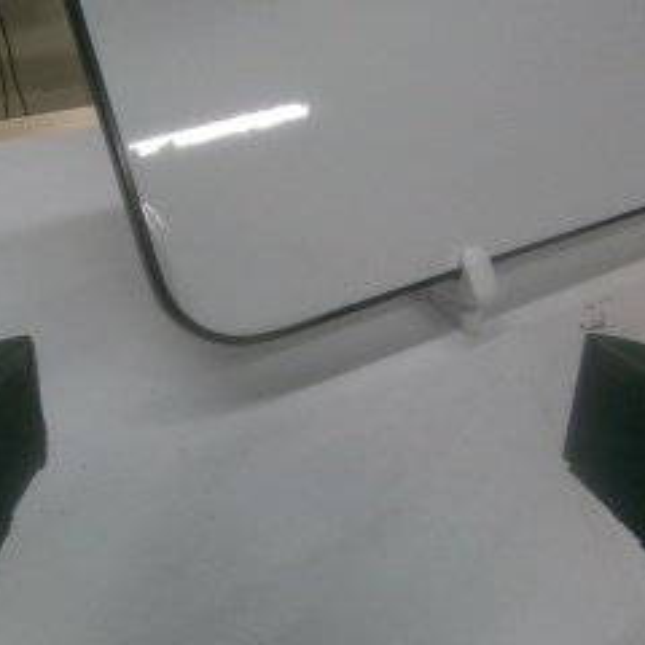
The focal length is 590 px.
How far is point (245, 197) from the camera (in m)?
0.20
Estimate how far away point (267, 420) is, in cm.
21.0
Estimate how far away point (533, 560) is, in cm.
17.1
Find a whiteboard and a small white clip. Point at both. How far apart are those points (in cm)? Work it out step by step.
Whiteboard: pixel (353, 138), depth: about 21.6 cm
Small white clip: pixel (463, 294), depth: about 23.5 cm
Offset across the image: about 7.4 cm
Depth offset = 23.5 - 21.6 = 1.9 cm
Distance = sqrt(offset across the image^2 + depth offset^2) = sqrt(7.4^2 + 1.9^2) = 7.6 cm
